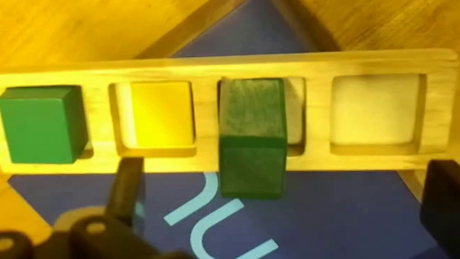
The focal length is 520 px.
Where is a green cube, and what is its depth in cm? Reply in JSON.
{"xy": [253, 137], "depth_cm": 20.0}
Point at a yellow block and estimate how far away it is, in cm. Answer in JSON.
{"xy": [164, 113], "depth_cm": 23.1}
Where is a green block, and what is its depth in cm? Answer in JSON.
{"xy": [43, 127], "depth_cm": 22.7}
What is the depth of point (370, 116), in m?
0.225
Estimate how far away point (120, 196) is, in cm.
13.0
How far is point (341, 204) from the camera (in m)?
0.264
